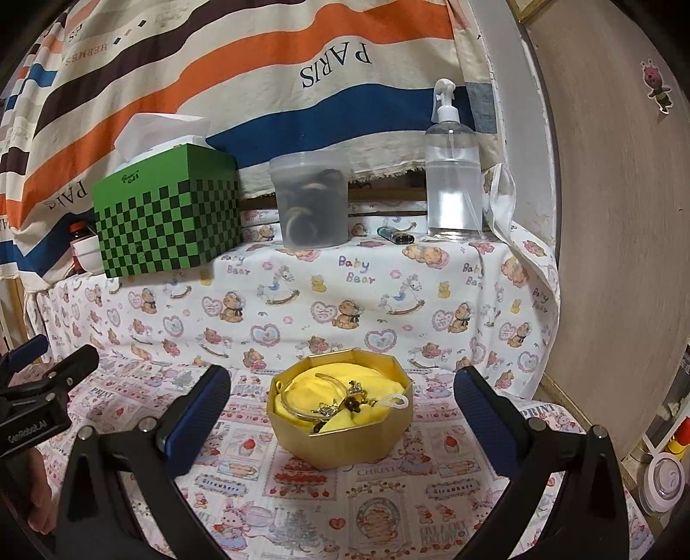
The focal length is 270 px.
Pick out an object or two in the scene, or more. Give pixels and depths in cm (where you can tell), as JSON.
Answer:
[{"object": "lighter", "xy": [397, 236], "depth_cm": 27.4}, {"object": "spray bottle", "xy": [453, 172], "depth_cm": 27.1}, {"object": "clear tub", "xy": [309, 198]}, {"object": "gold octagonal box", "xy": [341, 424], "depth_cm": 17.0}, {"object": "wall", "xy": [613, 216]}]

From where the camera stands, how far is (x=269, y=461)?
0.176 meters

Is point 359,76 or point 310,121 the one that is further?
point 310,121

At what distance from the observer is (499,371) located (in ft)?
0.986

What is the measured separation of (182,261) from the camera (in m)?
0.244

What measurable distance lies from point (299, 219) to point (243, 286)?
9.6cm

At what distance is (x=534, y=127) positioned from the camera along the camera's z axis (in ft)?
0.766

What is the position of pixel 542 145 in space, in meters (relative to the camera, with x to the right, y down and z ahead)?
(0.259, -0.189, 0.231)

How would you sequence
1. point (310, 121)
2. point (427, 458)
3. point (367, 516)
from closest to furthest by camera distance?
point (367, 516), point (427, 458), point (310, 121)

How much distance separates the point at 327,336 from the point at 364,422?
0.428 ft

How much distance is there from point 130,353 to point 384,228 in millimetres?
430

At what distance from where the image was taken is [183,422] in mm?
63

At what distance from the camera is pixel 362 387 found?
236mm

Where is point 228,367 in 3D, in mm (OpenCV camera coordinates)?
(-150, 101, 313)

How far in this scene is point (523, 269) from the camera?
0.251 metres

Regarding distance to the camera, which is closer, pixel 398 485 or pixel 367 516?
pixel 367 516

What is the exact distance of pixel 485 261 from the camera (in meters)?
0.246

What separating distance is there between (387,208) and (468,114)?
0.570 feet
